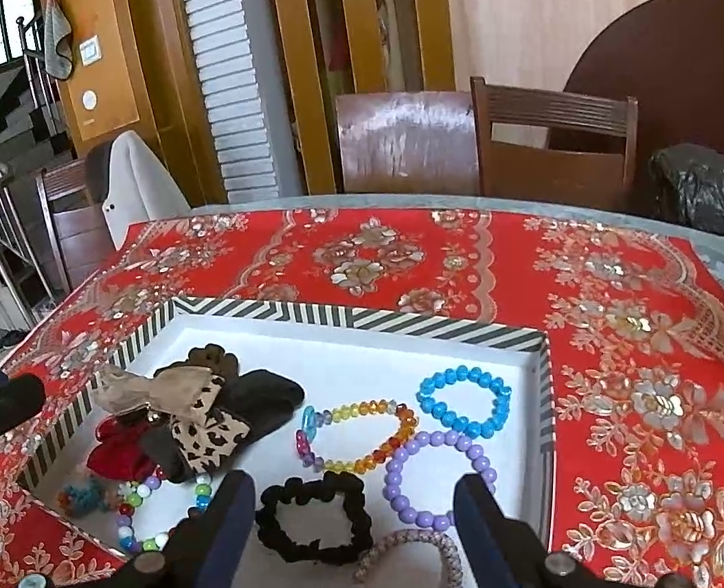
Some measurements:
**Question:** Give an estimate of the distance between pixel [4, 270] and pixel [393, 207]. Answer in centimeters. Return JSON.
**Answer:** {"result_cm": 229.8}

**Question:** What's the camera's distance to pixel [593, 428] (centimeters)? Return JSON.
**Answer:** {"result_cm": 24.7}

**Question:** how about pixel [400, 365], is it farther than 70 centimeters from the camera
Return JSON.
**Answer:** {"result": false}

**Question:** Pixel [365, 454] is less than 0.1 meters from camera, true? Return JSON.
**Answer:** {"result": false}

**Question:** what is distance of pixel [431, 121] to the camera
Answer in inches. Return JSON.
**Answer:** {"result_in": 37.2}

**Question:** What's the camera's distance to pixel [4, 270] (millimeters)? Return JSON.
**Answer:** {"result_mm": 1708}

